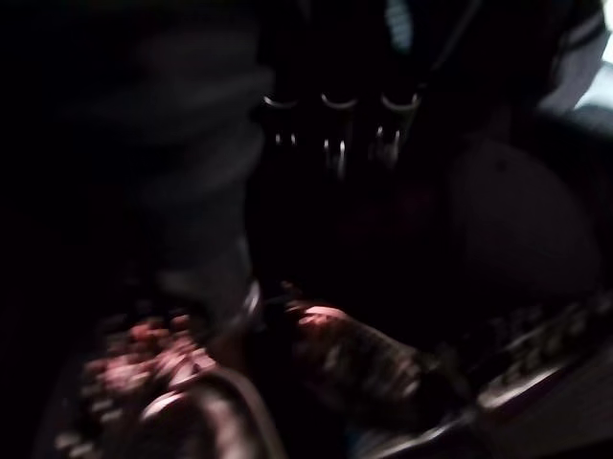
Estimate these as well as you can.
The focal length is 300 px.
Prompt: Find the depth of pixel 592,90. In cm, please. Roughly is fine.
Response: 21 cm.

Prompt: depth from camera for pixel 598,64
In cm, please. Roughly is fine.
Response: 20 cm.

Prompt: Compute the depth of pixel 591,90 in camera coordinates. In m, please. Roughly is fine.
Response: 0.21 m.

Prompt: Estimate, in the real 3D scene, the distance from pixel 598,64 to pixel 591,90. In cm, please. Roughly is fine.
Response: 2 cm.

